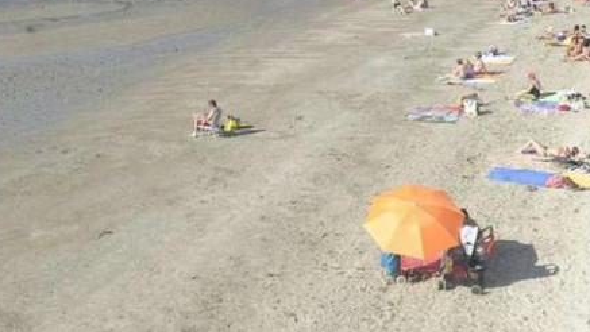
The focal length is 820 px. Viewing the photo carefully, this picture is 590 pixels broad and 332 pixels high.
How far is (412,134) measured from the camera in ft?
52.4

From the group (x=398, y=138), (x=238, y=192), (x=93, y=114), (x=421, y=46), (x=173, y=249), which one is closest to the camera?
(x=173, y=249)

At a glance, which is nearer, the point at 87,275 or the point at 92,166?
the point at 87,275

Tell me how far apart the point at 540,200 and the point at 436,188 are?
159 centimetres

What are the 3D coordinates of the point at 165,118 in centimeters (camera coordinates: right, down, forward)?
(-288, -107, 1806)

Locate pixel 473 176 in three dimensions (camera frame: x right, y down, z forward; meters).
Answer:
(2.90, 0.16, 13.50)

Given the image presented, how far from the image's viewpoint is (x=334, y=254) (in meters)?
11.0

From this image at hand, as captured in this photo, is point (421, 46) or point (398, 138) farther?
point (421, 46)

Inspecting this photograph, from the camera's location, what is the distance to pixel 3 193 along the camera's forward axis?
1378 centimetres

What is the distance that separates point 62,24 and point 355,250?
24620 millimetres

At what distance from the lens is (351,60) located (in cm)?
2343

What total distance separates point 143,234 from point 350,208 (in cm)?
312

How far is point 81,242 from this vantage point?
38.4 feet

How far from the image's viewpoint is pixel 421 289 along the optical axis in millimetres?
9933

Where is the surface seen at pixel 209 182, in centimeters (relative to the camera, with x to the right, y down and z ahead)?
(-145, 28, 1386)

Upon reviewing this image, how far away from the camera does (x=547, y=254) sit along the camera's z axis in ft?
34.8

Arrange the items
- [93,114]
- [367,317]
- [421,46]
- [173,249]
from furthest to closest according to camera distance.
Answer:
[421,46], [93,114], [173,249], [367,317]

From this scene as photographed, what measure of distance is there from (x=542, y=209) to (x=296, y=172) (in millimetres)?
4186

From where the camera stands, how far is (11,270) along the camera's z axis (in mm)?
10864

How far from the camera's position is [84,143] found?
16430 mm

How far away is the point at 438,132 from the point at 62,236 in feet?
24.9

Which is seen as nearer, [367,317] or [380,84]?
[367,317]

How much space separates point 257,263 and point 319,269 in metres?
0.84
